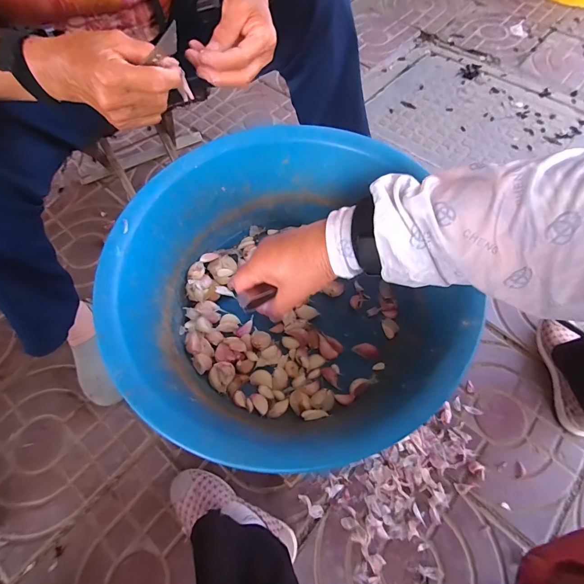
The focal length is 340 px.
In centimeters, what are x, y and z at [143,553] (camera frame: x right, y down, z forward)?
(-25.0, 43.9, 57.9)

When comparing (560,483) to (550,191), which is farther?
(560,483)

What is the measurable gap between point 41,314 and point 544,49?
1686mm

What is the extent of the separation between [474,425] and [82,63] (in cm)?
79.2

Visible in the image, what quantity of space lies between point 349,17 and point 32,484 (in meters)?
0.960

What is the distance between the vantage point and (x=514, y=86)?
112.6 centimetres

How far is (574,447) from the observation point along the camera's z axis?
2.071 ft

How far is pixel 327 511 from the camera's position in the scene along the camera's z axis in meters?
0.592

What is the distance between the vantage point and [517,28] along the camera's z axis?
125.5cm

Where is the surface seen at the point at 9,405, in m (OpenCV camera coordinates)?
(-0.565, 0.226, 0.683)

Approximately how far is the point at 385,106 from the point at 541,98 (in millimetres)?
505

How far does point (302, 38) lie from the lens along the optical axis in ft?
1.774

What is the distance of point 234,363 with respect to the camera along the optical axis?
38.9cm

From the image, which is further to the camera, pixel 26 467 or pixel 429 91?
pixel 429 91

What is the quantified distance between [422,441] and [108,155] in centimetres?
90.0

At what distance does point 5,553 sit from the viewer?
563 millimetres

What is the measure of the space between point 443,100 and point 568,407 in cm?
96.5

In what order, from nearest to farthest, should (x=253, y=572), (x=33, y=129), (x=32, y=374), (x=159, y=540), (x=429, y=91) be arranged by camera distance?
1. (x=253, y=572)
2. (x=33, y=129)
3. (x=159, y=540)
4. (x=32, y=374)
5. (x=429, y=91)

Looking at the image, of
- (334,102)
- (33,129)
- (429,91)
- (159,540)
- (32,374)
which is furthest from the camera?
(429,91)

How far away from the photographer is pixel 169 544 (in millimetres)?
572

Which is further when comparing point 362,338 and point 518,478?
point 518,478

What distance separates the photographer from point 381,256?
0.251 meters

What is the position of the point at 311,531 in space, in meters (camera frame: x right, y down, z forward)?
(0.033, 0.405, 0.584)
